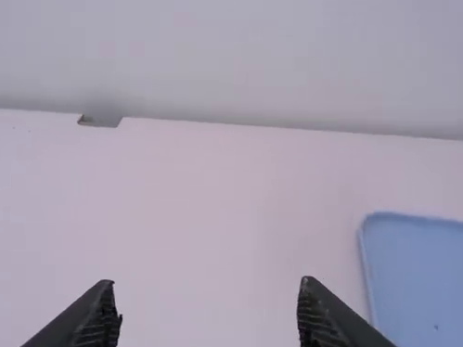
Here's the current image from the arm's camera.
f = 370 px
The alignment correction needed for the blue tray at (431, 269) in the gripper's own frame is 22.2 centimetres right and 17.5 centimetres down.
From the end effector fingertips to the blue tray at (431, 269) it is 34.9 centimetres.
